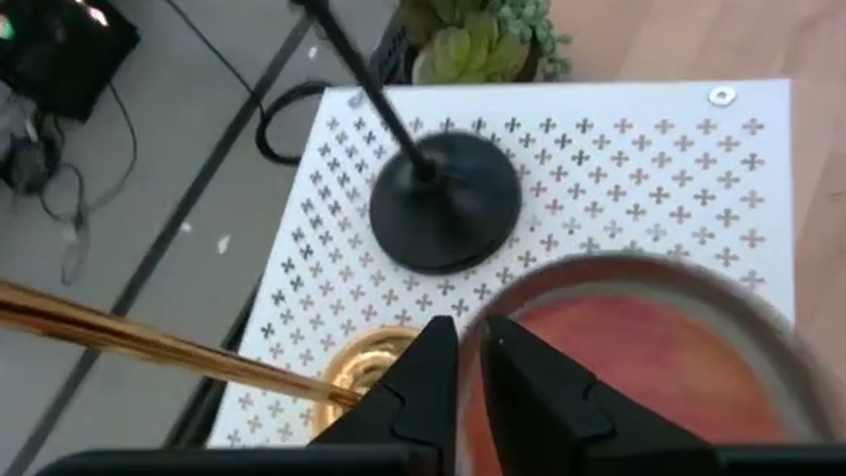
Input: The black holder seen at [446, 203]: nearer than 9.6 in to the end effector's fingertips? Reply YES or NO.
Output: YES
